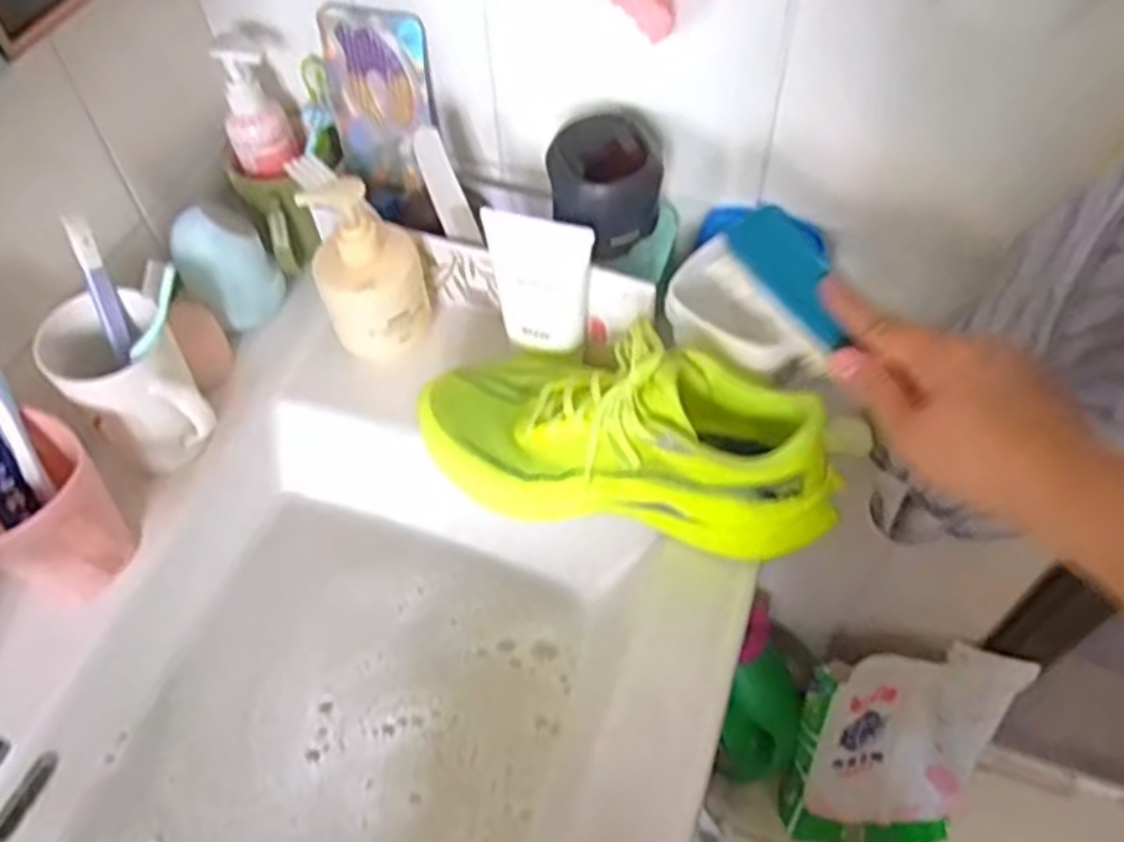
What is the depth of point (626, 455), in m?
0.52
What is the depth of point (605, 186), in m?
0.57
